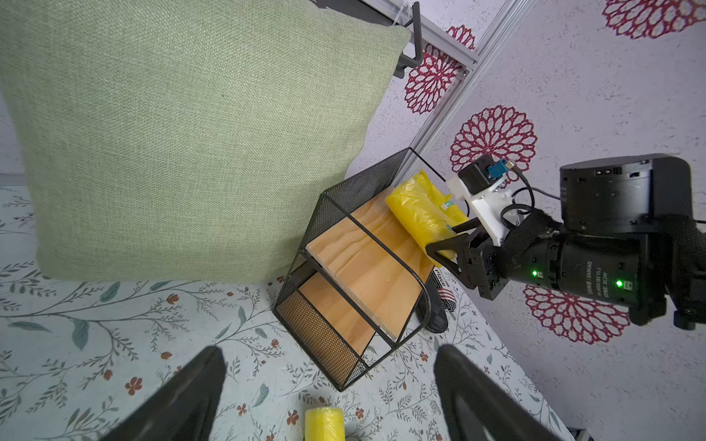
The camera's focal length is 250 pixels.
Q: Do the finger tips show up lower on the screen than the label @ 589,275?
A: Yes.
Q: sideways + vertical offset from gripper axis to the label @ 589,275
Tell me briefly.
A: It's 23.2cm to the right and 5.7cm down.
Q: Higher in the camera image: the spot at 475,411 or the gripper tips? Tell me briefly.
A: In the camera image, the gripper tips appear higher than the spot at 475,411.
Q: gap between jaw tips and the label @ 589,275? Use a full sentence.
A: Distance from the claw tips to the label @ 589,275 is estimated at 26.6cm.
